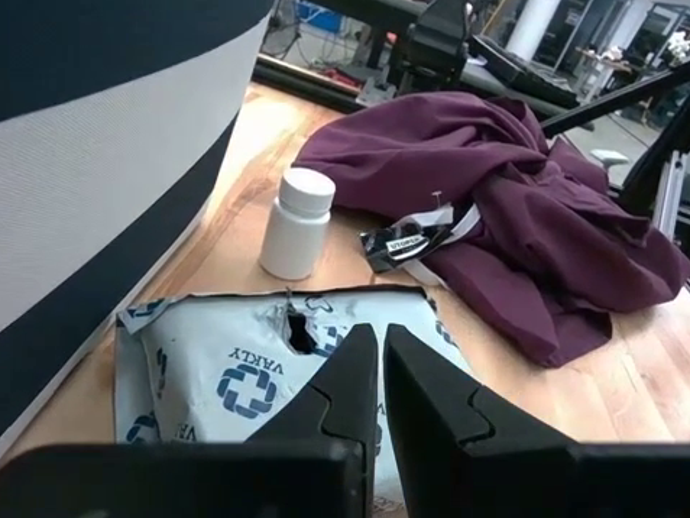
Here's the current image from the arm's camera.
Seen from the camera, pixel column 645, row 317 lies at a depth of 46.9 cm.
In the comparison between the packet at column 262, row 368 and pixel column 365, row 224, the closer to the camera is the packet at column 262, row 368.
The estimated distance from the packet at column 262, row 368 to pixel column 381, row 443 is 6.0 cm.
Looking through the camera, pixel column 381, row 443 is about 20.0 cm away.
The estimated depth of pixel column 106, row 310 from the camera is 22.0 cm.
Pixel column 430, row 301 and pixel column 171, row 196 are 16.1 cm apart.
